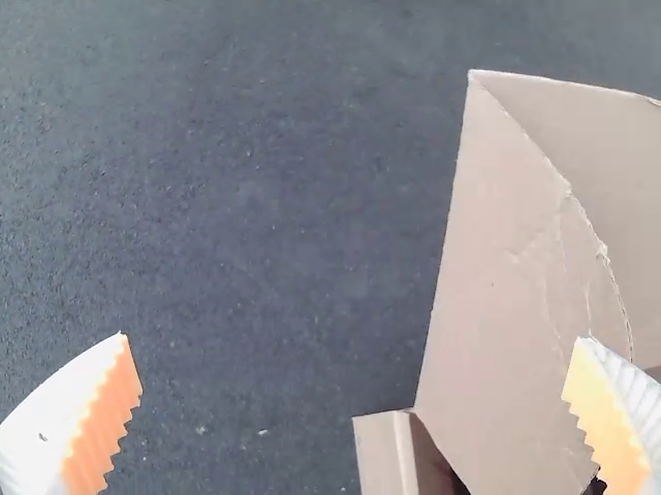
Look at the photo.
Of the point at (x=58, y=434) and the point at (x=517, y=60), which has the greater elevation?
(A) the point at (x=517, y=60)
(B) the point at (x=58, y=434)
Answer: B
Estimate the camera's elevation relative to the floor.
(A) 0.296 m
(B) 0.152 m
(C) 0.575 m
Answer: A
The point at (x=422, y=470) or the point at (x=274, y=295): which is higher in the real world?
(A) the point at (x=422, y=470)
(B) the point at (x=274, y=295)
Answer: A
